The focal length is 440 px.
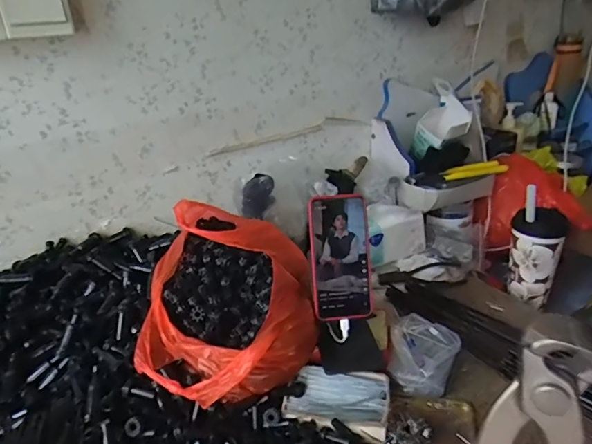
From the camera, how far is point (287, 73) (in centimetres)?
86.3

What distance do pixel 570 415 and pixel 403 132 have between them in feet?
2.999

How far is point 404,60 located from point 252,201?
483 millimetres

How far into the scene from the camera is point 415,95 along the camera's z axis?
101.1cm

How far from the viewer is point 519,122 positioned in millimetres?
1206

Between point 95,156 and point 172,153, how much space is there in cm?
13.0

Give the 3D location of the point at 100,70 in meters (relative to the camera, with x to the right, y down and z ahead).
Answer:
(-0.312, -0.241, 0.708)

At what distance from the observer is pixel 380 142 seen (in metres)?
0.989

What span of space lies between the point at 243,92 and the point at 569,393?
2.558ft

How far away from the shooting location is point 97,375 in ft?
1.774

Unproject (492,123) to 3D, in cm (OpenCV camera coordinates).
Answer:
(49.1, -24.7, 111.3)

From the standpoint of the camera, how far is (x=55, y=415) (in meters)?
0.508

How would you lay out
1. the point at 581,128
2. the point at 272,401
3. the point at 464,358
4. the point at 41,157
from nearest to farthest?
the point at 272,401
the point at 464,358
the point at 41,157
the point at 581,128

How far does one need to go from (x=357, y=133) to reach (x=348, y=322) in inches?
20.86

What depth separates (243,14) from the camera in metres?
0.781

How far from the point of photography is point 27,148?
27.64 inches

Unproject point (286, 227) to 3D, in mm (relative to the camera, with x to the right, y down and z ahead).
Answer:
(-17, 11, 821)

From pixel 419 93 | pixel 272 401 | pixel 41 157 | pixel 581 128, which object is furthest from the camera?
pixel 581 128

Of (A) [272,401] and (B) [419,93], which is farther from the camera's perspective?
(B) [419,93]

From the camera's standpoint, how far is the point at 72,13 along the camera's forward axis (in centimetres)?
66.3

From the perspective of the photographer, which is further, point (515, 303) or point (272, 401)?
point (515, 303)

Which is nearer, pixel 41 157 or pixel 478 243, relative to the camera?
pixel 41 157

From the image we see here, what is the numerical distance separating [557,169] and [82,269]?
1.056 metres
